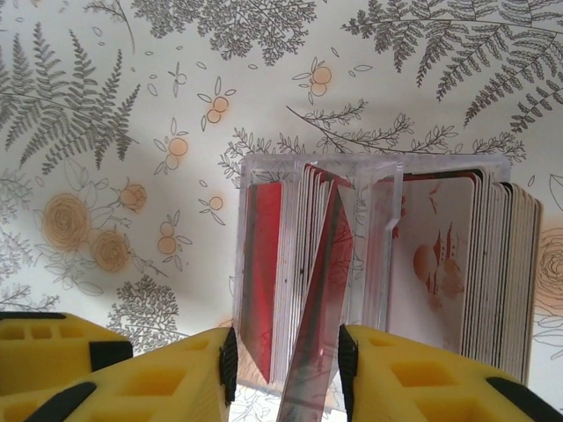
Operator: distance camera the spot at [176, 225]
Robot: 8.3 inches
Operator: Estimate the depth separation of the spot at [324, 48] relative to the spot at [463, 178].
Robot: 3.3 inches
Operator: Need the closer of the spot at [132, 179] and the spot at [318, 194] to the camera.
Robot: the spot at [318, 194]
Operator: The spot at [155, 281] — depth?
Robot: 8.5 inches
Operator: Need depth of the spot at [185, 40] from the camera.
Robot: 8.2 inches
